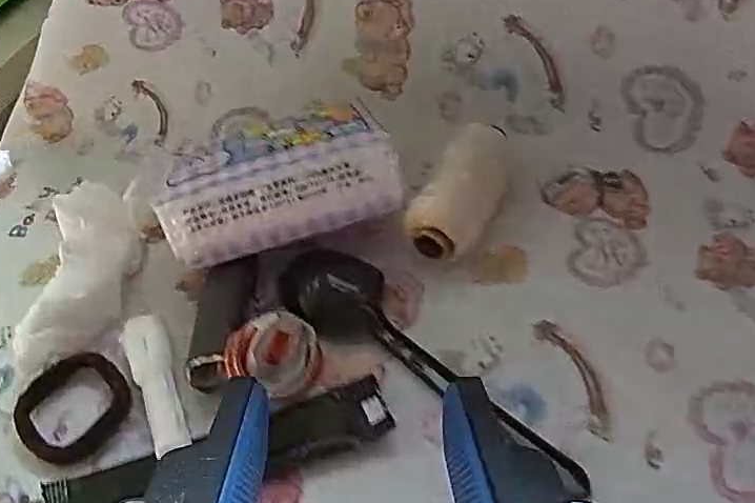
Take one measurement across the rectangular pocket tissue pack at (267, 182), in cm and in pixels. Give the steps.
Real span ~ 7.4 cm
Edge pixels: (157, 215), (393, 146)
Span in pixels = sqrt((393 - 157)**2 + (215 - 146)**2) = 246 px
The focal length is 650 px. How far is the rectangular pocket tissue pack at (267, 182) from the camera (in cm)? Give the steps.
Depth = focal length * real span / span in pixels = 650 * 7.4 / 246 = 19.6 cm
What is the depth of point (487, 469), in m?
0.085
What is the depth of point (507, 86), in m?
0.240
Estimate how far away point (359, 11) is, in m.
0.244
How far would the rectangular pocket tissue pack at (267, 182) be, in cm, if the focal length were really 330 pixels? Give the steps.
Depth = focal length * real span / span in pixels = 330 * 7.4 / 246 = 9.9 cm
